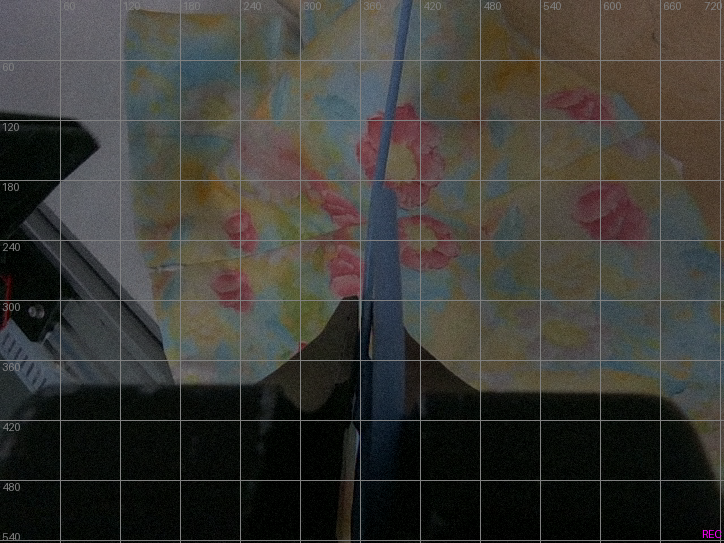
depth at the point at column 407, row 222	255 millimetres
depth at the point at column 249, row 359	309 millimetres
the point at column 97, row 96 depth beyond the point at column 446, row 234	146 millimetres
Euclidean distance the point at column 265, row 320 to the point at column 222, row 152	123 millimetres
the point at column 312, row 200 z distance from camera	288 millimetres
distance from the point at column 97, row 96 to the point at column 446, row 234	350 millimetres
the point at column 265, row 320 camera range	304 millimetres
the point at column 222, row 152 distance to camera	315 millimetres
